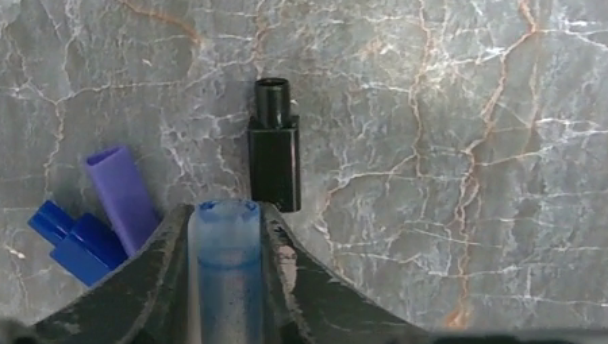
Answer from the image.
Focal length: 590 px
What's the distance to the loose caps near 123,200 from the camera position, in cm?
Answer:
15.2 centimetres
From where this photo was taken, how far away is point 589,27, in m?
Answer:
0.144 metres
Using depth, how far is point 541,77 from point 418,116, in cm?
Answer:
3.0 centimetres
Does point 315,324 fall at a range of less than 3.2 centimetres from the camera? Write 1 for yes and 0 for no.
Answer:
0
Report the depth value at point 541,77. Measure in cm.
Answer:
14.9 centimetres
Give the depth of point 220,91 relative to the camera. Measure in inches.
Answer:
5.9 inches
